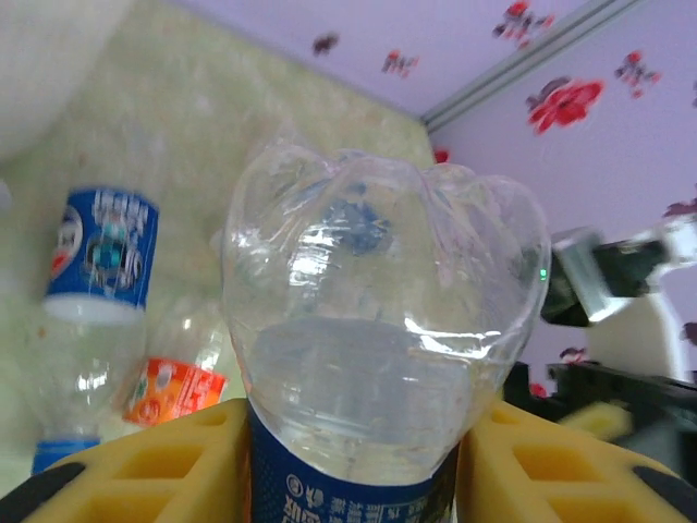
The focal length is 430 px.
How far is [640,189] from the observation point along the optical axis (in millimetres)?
625

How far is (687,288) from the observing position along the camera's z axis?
0.587 meters

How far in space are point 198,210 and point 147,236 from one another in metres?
0.104

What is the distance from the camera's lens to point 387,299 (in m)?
0.083

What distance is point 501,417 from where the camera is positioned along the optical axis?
8.1 centimetres

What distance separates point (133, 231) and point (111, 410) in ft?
0.398

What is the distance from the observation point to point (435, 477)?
0.070 metres

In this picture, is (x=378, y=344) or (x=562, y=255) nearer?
(x=378, y=344)

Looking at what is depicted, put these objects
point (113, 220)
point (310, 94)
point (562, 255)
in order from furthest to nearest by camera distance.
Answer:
point (310, 94)
point (113, 220)
point (562, 255)

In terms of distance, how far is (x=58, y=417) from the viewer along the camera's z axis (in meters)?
0.263

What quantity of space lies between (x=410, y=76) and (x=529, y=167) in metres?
0.257

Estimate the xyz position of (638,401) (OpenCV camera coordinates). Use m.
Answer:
(0.103, 0.050, 0.150)

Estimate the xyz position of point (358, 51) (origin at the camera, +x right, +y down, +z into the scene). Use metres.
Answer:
(0.015, -0.312, 0.635)

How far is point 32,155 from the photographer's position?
0.303 meters

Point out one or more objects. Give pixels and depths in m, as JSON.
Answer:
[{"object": "blue-labelled bottle", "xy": [381, 327], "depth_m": 0.079}]

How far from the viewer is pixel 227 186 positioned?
0.421 meters

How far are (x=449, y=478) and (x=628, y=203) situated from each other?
2.299ft

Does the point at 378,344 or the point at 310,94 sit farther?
the point at 310,94
